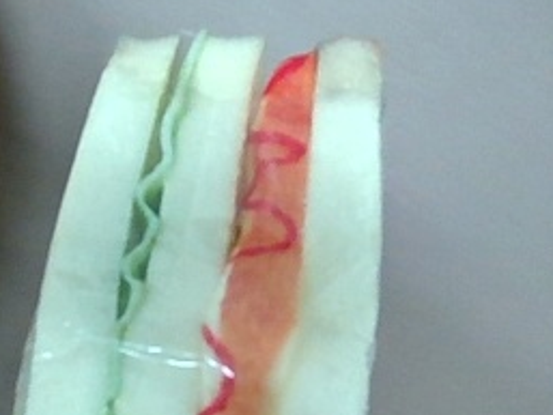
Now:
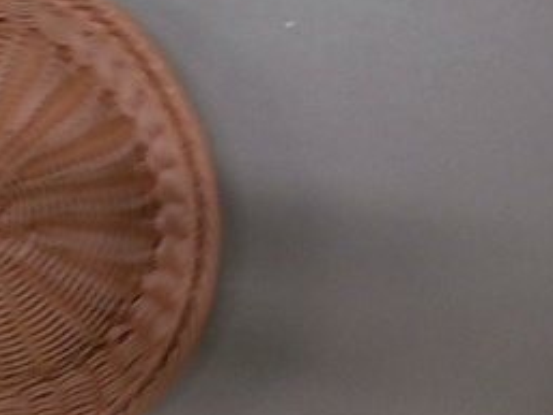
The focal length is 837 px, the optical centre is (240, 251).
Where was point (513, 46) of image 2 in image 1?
[472, 196]
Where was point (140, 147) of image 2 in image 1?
out of view
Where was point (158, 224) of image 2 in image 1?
out of view
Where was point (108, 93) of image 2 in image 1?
out of view
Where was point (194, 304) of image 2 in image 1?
out of view
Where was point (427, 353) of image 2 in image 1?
out of view
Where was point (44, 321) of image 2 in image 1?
out of view
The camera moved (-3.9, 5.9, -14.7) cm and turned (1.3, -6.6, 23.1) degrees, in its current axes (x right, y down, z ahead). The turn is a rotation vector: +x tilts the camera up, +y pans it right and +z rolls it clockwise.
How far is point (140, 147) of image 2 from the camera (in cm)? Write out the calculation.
Match in image 1: out of view, so can't triangulate
Depth ≈ 46.3 cm
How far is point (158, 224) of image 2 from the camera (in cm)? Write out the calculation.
Match in image 1: out of view, so can't triangulate
Depth ≈ 47.2 cm
